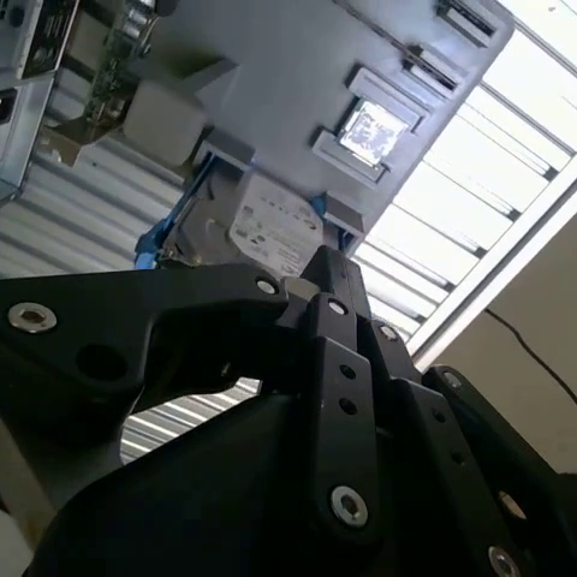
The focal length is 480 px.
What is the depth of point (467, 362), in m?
1.47
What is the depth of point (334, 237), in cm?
33.6
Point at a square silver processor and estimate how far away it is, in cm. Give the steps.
Pixel: (372, 132)
Edge pixels: (357, 156), (387, 111)
Size in the image = sqrt((387 - 357)^2 + (156 - 111)^2) = 54 px
Actual size: about 3.5 cm
Distance from the camera = focal length * actual size / size in the image = 480 * 3.5 / 54 = 31.1 cm
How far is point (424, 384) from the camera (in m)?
0.11
